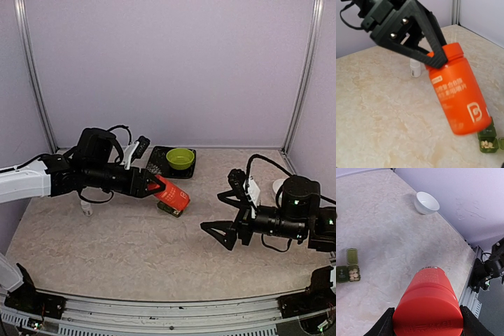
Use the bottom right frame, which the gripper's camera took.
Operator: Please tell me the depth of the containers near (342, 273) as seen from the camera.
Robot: 9.7 inches
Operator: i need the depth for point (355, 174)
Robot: 17.6 inches
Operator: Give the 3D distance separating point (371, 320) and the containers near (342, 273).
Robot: 5.1 inches
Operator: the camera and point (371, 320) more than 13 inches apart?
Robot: no
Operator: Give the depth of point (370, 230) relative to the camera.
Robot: 14.5 inches
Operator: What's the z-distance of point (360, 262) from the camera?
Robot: 12.1 inches
